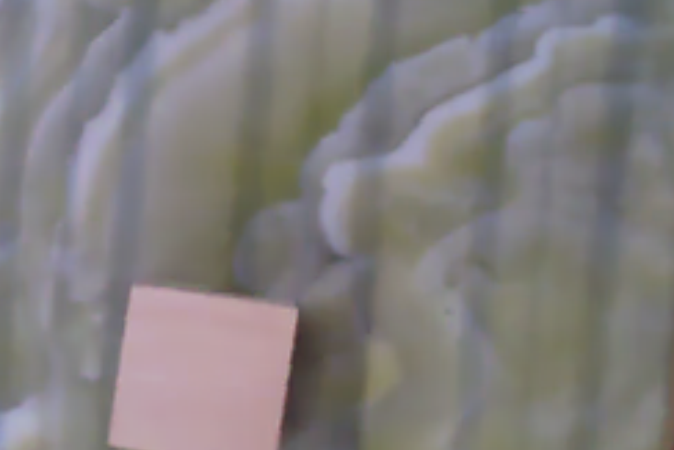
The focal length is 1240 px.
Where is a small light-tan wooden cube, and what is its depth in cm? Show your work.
Location: (208, 343)
Edges: (119, 364), (286, 389)
Span in pixels = √((286 - 119)² + (389 - 364)²) = 169 px
Actual span ≈ 5.0 cm
Distance = focal length · actual span / span in pixels = 1240 · 5.0 / 169 = 36.7 cm
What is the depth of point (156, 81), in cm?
40.7
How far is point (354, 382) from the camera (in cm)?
41.8
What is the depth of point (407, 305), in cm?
41.5
